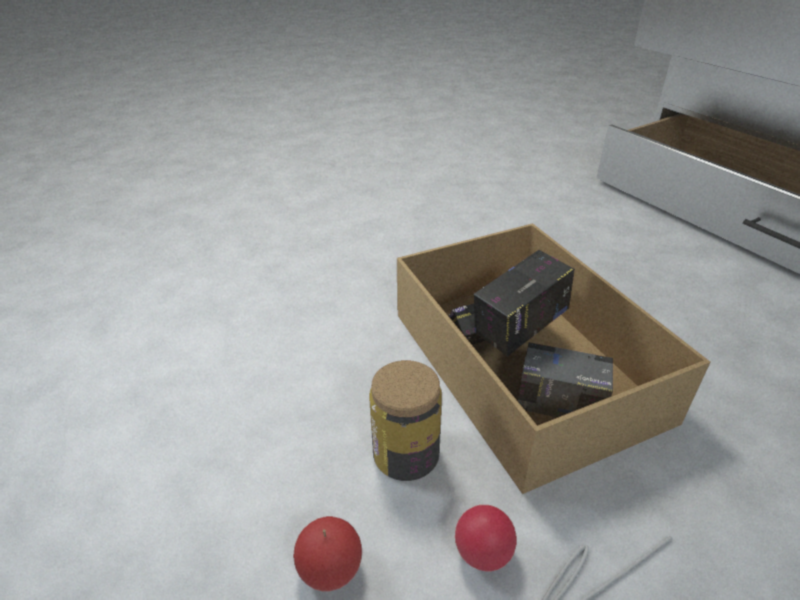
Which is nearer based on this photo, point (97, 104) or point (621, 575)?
point (621, 575)

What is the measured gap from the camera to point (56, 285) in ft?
3.378

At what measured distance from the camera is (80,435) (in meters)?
0.750

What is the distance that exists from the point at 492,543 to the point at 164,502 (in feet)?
1.302

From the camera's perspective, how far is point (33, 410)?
78.7 cm

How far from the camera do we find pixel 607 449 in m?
0.699

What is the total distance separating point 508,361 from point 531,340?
2.59 inches

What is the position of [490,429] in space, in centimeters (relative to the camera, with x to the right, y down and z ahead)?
(11.7, 16.7, 70.8)

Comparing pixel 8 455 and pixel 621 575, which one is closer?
pixel 621 575

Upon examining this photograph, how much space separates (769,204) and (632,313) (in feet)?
1.523

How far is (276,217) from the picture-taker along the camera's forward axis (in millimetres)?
1227

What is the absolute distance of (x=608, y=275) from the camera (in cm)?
103.5

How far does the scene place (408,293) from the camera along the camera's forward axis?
864mm

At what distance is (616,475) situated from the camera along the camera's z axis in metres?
0.691

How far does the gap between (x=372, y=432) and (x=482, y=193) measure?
0.797 meters

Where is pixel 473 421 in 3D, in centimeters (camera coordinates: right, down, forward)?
(10.1, 16.7, 75.4)
